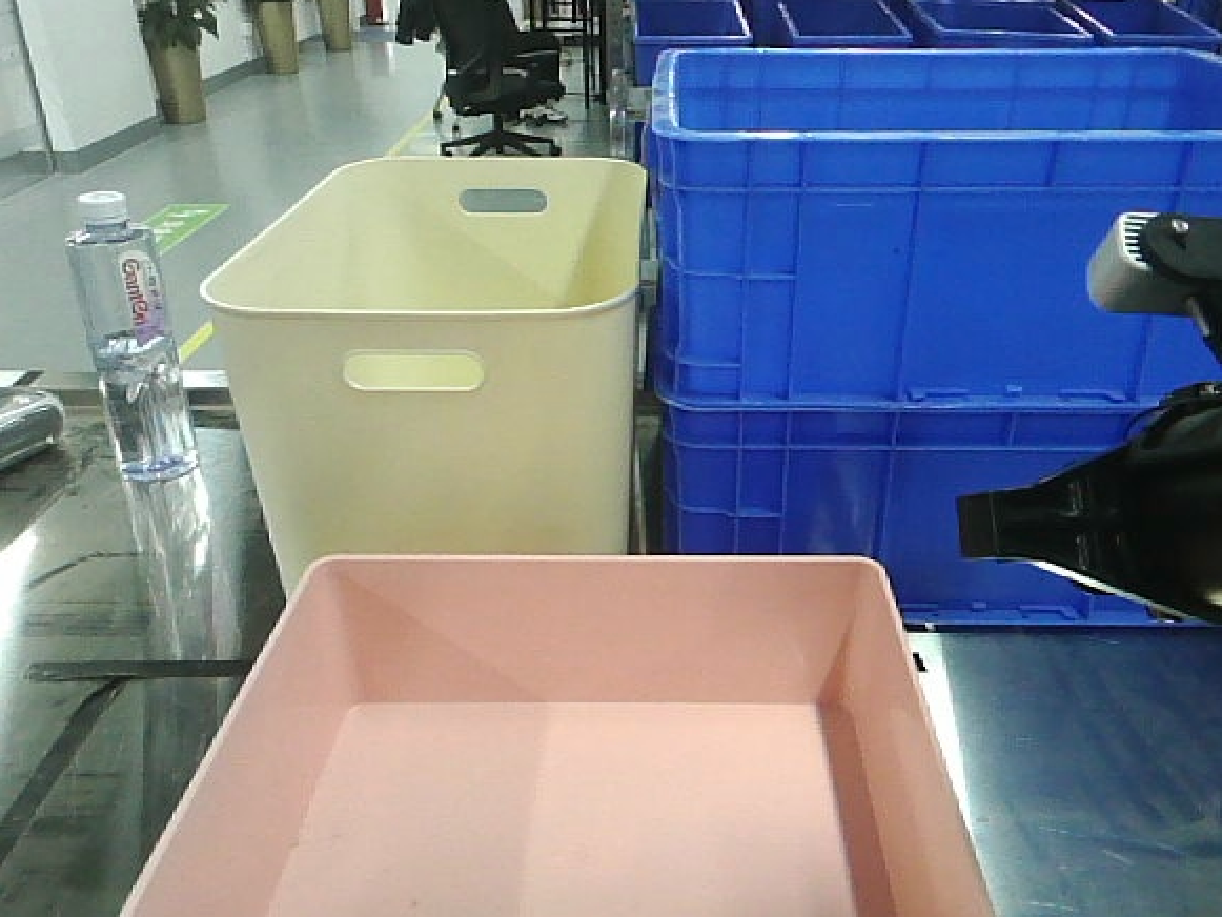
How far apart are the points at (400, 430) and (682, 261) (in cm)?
18.9
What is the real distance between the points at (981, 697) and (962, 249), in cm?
27.2
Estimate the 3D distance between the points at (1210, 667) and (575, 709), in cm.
40.0
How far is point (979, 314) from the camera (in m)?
0.59
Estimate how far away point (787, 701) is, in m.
0.62
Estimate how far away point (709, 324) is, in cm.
60.2
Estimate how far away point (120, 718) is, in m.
0.62
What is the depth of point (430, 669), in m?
0.61
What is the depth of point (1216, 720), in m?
0.61
